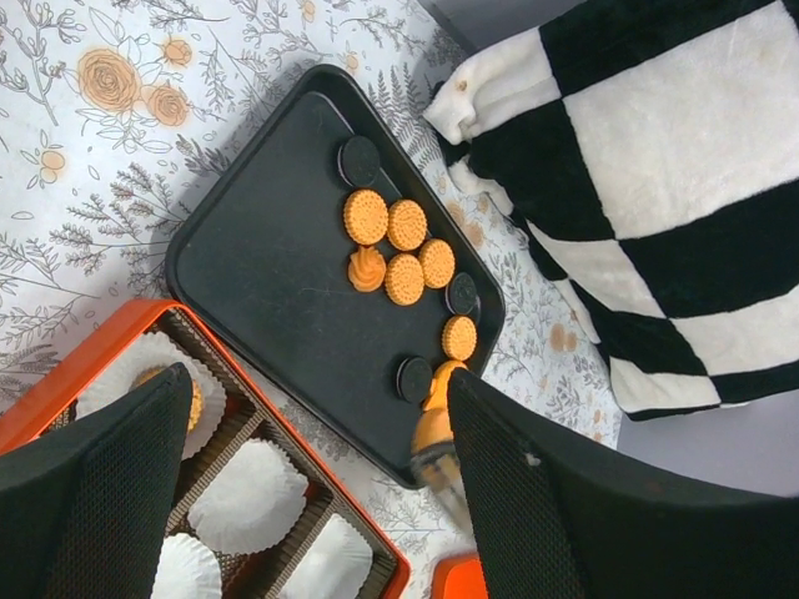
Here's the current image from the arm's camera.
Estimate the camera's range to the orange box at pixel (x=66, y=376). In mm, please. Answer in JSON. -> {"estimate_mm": 302}
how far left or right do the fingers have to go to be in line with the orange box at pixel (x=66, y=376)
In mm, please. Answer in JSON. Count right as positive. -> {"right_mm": -146}
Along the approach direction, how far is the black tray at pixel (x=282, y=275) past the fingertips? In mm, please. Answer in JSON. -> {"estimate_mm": 216}
